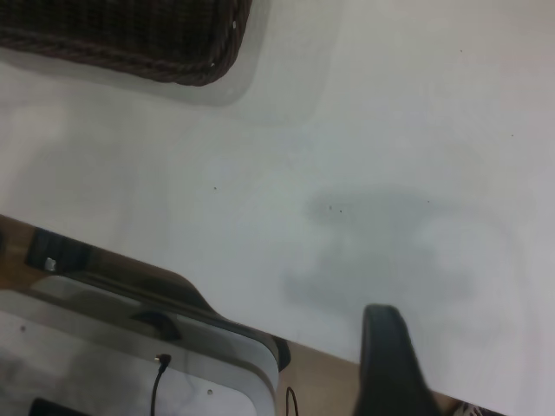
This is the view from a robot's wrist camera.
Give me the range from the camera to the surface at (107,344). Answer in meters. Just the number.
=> 0.820
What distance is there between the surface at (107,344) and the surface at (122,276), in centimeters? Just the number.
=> 51.8
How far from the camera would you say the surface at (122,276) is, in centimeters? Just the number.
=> 132.3
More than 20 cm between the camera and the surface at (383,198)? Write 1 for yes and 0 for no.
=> 1
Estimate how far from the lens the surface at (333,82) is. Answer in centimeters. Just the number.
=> 47.5
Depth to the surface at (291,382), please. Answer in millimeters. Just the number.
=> 1346
